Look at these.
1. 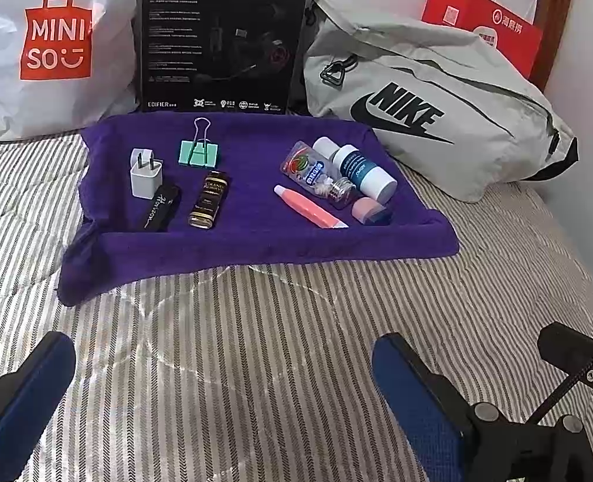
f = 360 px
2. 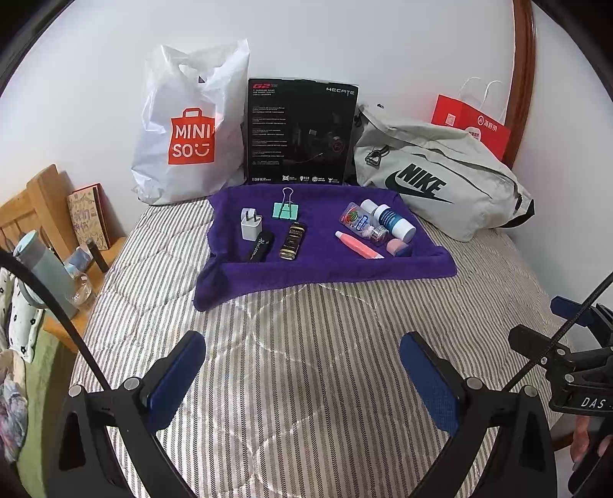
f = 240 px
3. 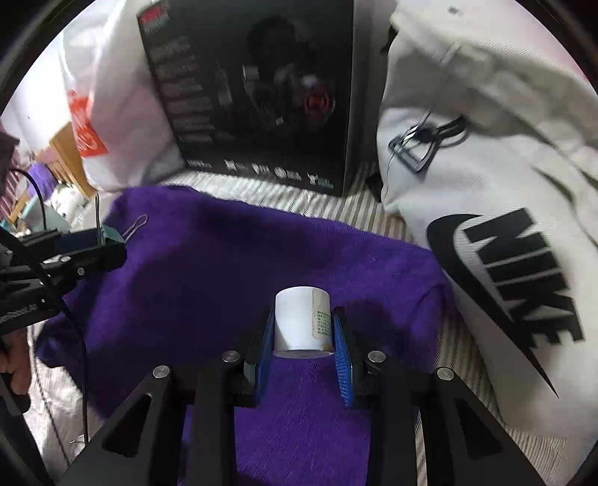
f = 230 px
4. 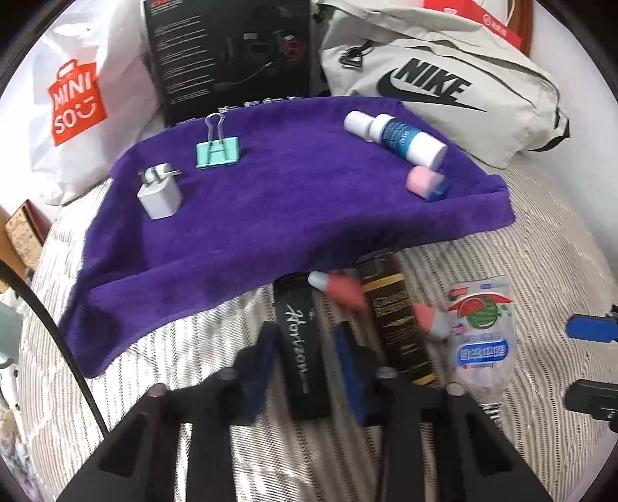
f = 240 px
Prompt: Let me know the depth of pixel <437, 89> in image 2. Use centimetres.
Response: 39.9 cm.

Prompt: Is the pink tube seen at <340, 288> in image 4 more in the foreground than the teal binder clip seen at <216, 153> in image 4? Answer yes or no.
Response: Yes.

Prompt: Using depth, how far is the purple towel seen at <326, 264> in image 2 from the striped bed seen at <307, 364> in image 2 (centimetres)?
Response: 11.9 cm.

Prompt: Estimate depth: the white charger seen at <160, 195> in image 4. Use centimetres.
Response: 15.4 cm.

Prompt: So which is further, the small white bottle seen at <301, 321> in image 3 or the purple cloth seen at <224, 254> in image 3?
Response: The purple cloth.

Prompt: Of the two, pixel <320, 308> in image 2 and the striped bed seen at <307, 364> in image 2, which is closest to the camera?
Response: The striped bed seen at <307, 364> in image 2.

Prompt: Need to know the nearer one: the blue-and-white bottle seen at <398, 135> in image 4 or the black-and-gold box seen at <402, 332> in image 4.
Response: The black-and-gold box.

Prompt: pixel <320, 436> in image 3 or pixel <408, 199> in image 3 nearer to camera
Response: Pixel <320, 436> in image 3.

